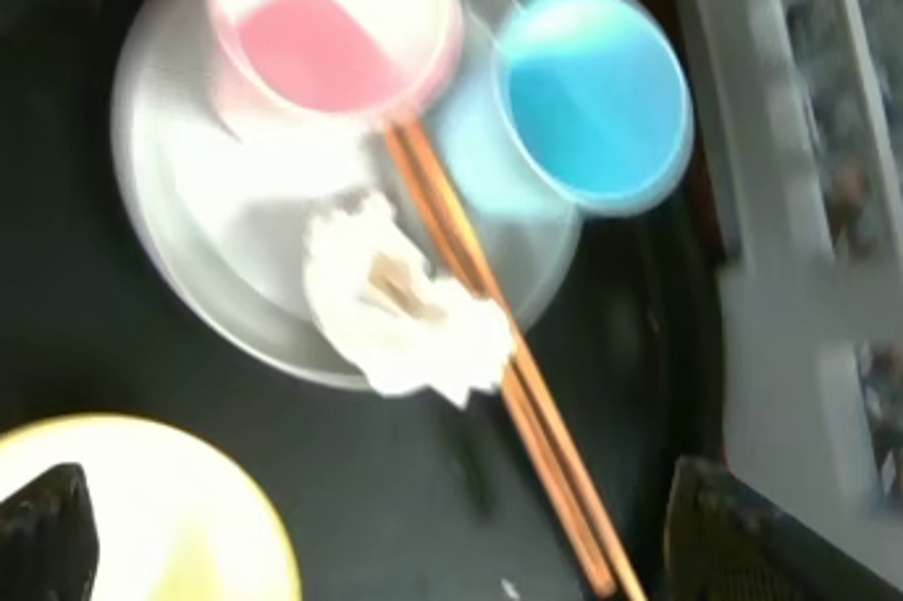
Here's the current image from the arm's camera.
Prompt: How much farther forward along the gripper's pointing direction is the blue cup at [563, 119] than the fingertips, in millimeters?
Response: ~240 mm

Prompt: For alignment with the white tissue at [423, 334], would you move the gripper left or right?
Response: right

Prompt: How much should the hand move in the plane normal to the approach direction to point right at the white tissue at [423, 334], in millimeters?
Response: right by 13 mm; down by 100 mm

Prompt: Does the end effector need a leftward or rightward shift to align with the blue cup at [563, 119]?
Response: right

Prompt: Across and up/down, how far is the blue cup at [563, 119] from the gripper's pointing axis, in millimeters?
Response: right by 68 mm; down by 43 mm

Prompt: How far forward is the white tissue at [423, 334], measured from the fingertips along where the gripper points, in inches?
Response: ~6.9 in

